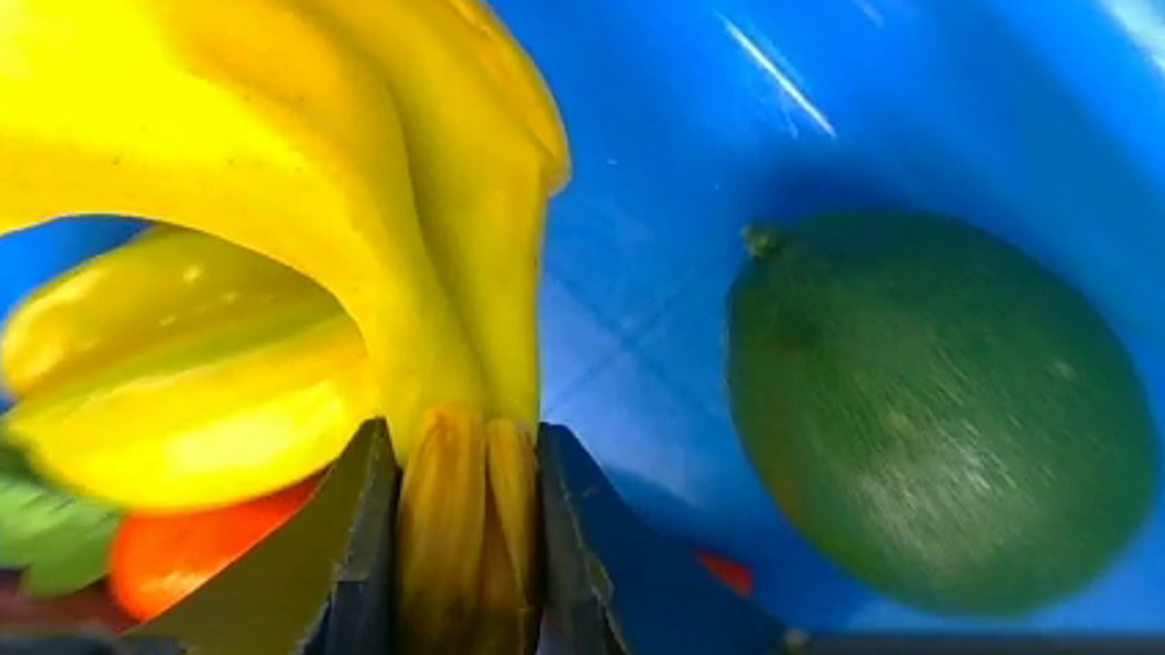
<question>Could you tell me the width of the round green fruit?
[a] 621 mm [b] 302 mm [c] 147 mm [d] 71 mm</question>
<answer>d</answer>
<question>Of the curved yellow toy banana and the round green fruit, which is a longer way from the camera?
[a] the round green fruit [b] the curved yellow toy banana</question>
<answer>a</answer>
